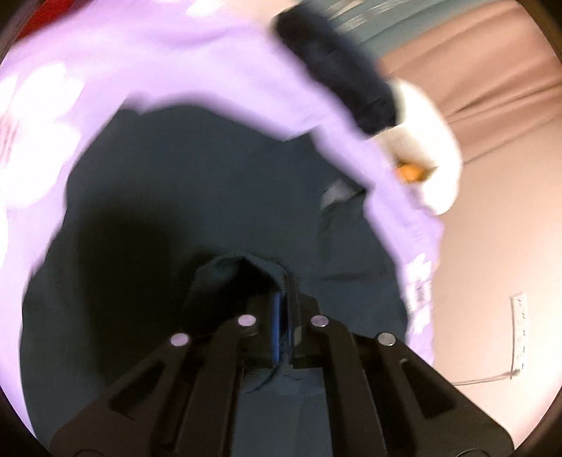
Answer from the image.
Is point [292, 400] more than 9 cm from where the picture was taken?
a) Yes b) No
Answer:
a)
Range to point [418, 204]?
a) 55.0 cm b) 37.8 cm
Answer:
a)
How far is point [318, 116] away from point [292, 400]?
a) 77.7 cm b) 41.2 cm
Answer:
b)
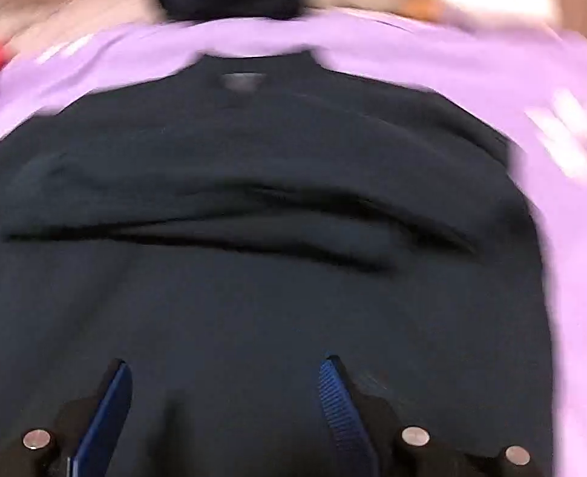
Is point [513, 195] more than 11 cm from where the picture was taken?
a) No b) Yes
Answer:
b)
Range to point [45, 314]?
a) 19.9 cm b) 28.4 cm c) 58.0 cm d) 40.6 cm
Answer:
a)
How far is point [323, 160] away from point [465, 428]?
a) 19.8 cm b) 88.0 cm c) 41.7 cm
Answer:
a)
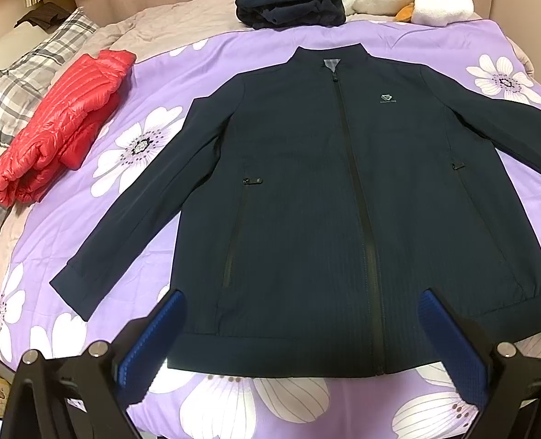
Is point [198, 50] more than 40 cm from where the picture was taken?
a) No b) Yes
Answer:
b)
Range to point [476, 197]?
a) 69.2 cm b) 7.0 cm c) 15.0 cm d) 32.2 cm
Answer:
d)
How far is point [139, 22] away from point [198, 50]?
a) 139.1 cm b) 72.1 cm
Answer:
b)
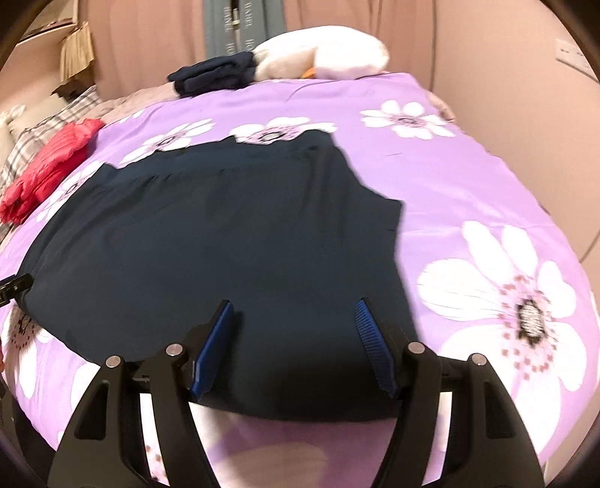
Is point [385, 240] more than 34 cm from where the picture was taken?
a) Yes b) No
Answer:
b)
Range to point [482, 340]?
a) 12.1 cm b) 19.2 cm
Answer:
a)
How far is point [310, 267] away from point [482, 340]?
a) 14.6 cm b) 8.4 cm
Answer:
a)
